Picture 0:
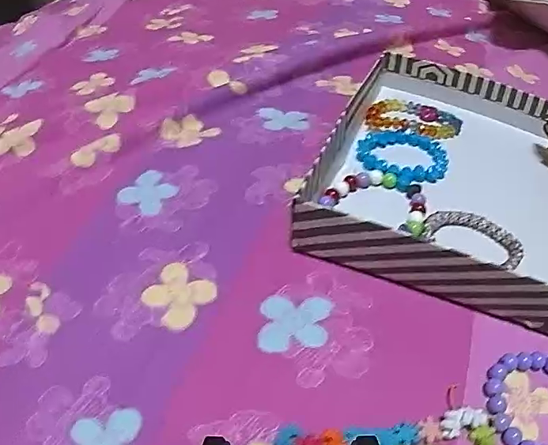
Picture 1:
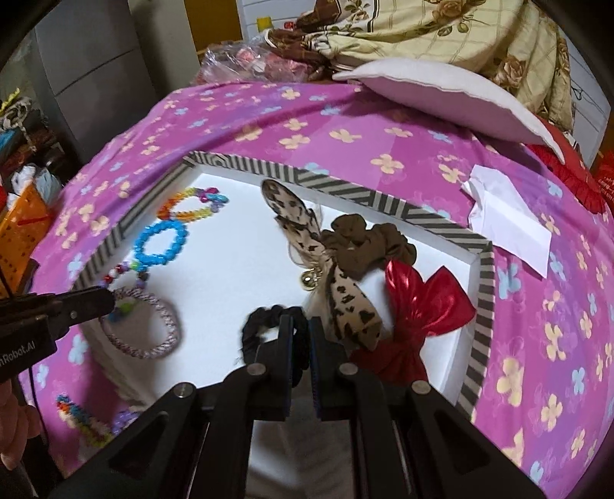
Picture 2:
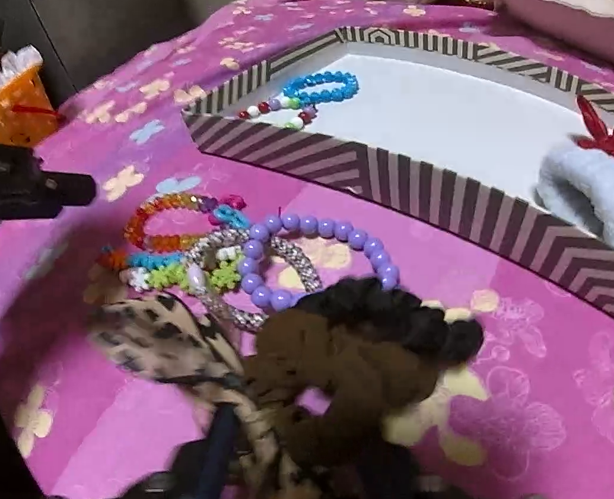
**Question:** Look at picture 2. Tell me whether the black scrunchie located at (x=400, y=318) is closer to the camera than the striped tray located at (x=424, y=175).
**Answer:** Yes

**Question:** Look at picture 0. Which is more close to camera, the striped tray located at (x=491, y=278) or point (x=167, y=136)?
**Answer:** The striped tray located at (x=491, y=278)

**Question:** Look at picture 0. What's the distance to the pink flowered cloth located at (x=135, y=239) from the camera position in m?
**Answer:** 0.281 m

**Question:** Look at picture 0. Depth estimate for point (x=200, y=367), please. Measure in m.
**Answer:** 0.219 m

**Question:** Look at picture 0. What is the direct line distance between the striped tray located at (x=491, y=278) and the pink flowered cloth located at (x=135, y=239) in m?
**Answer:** 0.199 m

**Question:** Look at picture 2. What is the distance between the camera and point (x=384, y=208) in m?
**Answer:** 0.193 m

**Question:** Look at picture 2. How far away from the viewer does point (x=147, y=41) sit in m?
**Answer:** 1.169 m

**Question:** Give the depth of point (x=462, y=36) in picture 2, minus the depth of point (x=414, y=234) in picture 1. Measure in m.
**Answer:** 0.238 m

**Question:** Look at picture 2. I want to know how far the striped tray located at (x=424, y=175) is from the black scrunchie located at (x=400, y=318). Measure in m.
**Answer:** 0.075 m

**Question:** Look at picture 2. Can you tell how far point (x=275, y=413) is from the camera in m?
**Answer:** 0.108 m

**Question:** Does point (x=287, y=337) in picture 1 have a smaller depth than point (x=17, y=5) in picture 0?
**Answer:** Yes

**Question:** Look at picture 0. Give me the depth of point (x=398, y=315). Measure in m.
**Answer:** 0.244 m

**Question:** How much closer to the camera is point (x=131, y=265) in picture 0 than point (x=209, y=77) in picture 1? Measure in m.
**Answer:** 0.292 m

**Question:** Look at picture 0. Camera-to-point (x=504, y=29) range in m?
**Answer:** 0.599 m

